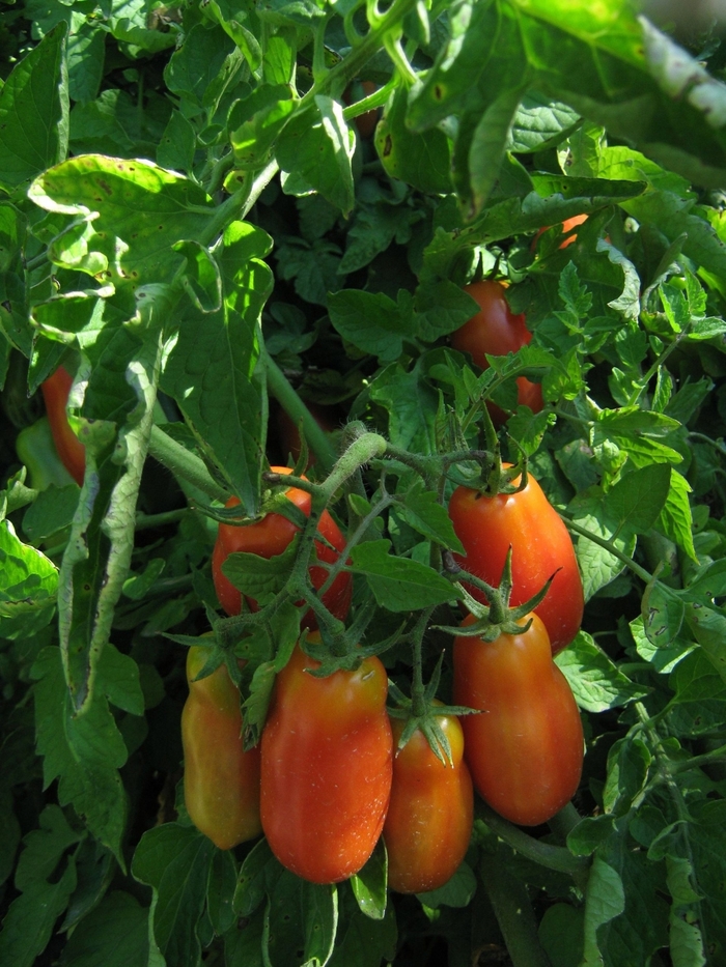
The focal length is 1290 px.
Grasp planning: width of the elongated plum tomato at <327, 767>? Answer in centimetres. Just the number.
3.9

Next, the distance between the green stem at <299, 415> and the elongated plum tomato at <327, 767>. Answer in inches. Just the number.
5.7

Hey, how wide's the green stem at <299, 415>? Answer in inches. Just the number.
0.3

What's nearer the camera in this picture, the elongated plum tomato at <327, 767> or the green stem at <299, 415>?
elongated plum tomato

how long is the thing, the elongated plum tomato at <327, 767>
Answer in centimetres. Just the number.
7.5

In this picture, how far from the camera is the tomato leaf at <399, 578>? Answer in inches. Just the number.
14.5

